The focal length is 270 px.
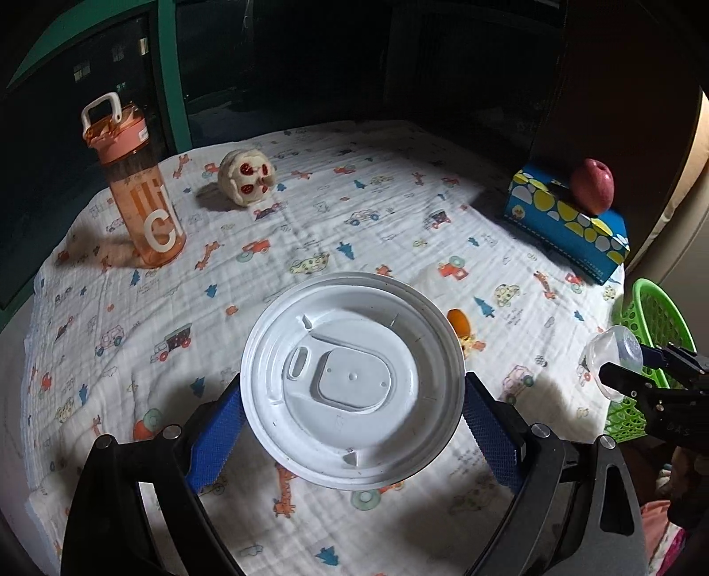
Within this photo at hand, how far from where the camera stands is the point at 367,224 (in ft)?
1.169

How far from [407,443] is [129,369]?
0.913ft

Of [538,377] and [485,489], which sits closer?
[485,489]

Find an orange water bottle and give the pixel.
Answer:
(135,191)

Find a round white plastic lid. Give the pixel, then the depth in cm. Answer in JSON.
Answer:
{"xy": [352, 379], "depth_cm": 11.3}

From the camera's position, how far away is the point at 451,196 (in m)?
0.420

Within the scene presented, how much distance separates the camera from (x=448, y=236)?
352mm

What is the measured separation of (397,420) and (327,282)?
7.0 centimetres

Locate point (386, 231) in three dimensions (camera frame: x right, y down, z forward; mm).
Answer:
(43, -93, 351)

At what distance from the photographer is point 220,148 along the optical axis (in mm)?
438

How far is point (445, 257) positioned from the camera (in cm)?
32.6

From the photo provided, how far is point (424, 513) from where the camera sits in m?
0.155

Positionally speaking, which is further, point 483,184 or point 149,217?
point 483,184

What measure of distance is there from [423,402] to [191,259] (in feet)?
1.065

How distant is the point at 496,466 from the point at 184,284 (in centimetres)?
33.4

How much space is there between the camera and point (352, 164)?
0.478 metres

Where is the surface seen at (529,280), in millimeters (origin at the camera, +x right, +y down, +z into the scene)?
(233, -28, 308)

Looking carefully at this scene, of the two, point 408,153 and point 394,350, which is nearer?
point 394,350

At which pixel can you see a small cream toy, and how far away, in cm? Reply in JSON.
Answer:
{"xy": [246, 177], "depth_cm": 33.1}

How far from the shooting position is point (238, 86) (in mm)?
393
